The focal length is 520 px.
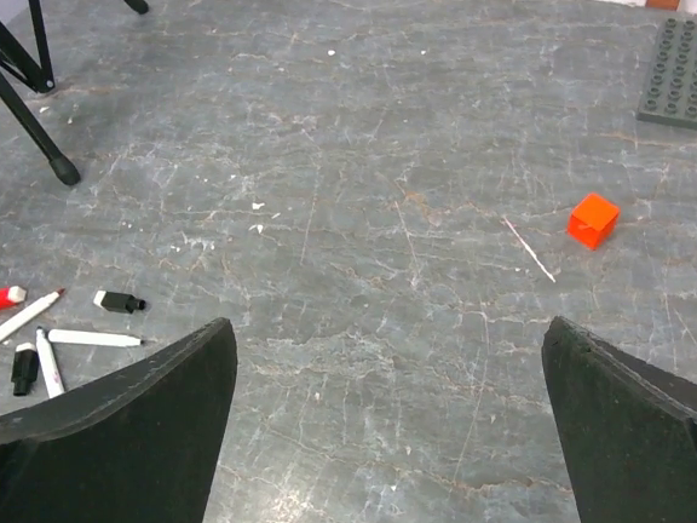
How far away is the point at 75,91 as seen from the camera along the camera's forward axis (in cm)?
60.9

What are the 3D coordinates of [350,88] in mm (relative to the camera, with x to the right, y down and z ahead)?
(3, -169, 515)

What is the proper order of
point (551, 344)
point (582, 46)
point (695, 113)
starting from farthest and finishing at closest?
point (582, 46)
point (695, 113)
point (551, 344)

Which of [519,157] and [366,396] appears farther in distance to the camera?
[519,157]

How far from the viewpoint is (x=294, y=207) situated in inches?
17.76

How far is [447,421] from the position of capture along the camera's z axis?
0.330 metres

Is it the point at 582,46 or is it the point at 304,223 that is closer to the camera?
the point at 304,223

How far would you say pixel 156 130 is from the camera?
543mm

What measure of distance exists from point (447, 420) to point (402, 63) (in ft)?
1.163

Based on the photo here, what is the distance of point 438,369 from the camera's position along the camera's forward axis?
34.9cm

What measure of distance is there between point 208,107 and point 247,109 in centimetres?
4.5

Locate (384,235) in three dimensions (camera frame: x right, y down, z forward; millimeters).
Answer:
(30, -21, 416)

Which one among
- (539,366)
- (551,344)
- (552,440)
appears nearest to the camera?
(551,344)

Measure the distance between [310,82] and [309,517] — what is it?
399 mm

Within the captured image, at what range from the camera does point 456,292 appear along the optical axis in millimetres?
376

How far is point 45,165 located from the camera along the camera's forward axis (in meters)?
0.551

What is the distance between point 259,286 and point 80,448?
34.1 centimetres

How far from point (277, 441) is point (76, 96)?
46.6 centimetres

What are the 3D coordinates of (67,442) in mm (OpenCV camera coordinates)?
(-38, 25, 75)

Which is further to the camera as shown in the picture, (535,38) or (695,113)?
(535,38)

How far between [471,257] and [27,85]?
51.4 cm

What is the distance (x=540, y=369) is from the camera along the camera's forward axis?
333 mm

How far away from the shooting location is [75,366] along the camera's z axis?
0.415 m
